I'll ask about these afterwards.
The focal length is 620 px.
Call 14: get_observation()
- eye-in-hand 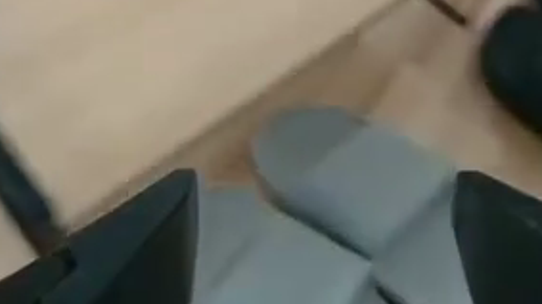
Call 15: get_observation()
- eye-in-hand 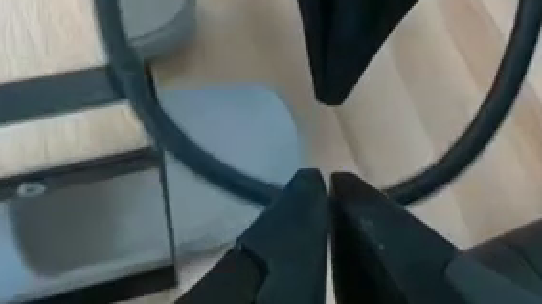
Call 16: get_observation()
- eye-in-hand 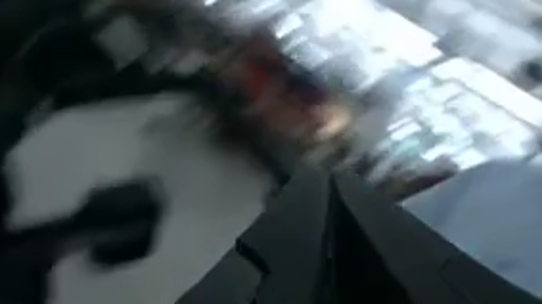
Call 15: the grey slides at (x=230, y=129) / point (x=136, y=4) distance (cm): 8.6
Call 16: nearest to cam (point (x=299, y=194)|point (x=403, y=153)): point (x=299, y=194)
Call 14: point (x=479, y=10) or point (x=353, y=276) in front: point (x=353, y=276)
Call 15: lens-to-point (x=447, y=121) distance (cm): 35.2
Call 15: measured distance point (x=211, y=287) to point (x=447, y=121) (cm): 30.6
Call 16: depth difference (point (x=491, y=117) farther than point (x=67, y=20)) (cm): 268.7
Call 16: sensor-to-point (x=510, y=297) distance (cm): 6.4
